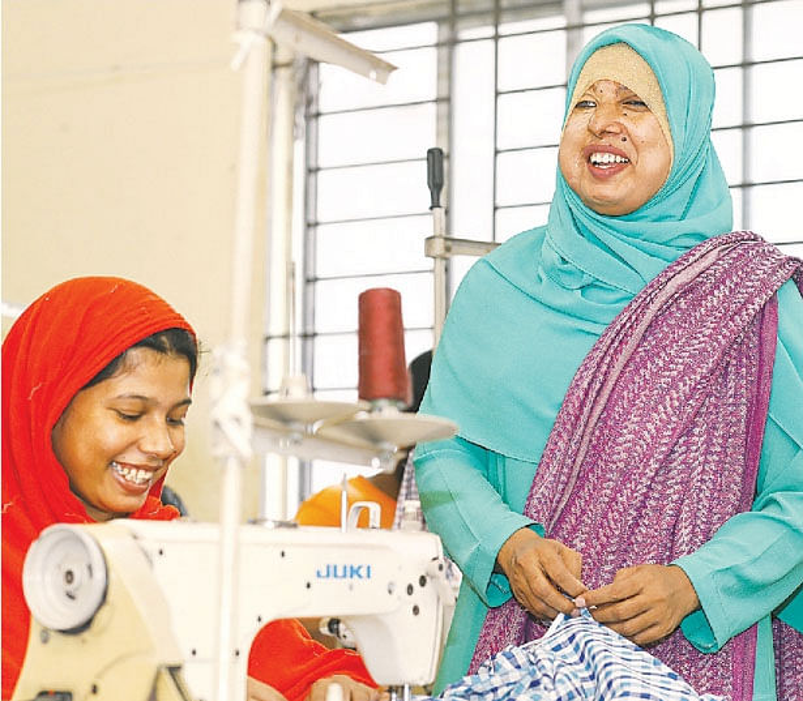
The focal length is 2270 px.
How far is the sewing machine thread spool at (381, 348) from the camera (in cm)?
284.4
